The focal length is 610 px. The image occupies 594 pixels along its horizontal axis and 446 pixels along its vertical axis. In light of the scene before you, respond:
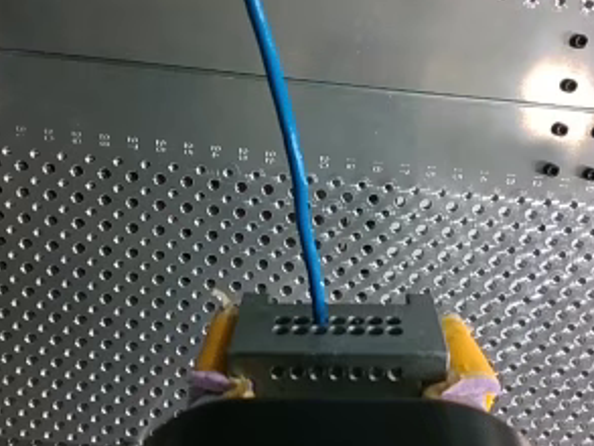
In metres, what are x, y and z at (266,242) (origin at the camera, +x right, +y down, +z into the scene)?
(-0.023, 0.015, 0.474)

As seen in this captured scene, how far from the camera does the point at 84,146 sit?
1.494ft

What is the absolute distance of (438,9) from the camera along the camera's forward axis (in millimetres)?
417

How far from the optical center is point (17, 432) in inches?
20.72

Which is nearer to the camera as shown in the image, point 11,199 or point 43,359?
point 11,199

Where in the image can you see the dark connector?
(333, 349)

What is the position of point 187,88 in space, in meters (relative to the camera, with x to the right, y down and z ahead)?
(-0.077, -0.095, 0.440)

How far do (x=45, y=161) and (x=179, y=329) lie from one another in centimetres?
16.2

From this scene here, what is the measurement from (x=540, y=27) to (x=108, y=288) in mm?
372

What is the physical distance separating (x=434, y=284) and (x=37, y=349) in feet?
1.059

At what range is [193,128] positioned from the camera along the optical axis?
44.8 centimetres

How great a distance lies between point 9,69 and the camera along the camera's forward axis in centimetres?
44.2

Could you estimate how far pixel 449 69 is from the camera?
42.8 centimetres

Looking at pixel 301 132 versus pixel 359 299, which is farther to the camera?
pixel 359 299

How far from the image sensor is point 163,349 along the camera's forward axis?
1.636 feet

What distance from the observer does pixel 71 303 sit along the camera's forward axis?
0.490 m

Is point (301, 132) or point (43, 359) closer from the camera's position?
point (301, 132)

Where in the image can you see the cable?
(290,155)

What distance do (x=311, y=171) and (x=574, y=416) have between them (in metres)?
0.306
